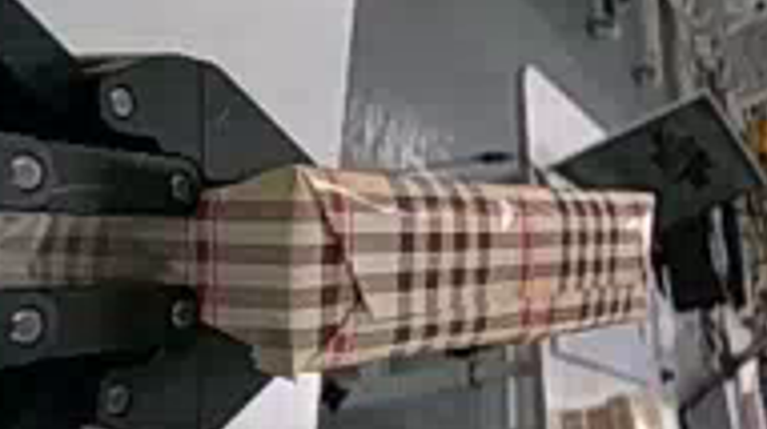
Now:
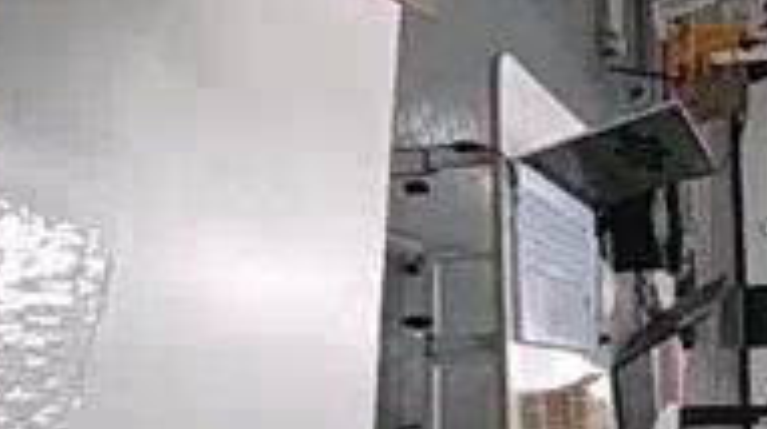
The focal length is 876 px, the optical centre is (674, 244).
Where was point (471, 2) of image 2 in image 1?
hidden
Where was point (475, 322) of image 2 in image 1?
hidden
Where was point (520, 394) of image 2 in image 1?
[559, 411]
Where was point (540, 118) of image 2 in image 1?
[568, 129]
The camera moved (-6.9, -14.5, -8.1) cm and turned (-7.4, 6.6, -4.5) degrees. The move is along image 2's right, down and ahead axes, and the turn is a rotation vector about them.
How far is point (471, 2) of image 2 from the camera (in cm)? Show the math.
Same point in image 1: hidden, so can't triangulate
Estimated depth ≈ 300.3 cm
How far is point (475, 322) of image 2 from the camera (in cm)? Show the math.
Same point in image 1: hidden, so can't triangulate
Estimated depth ≈ 267.9 cm
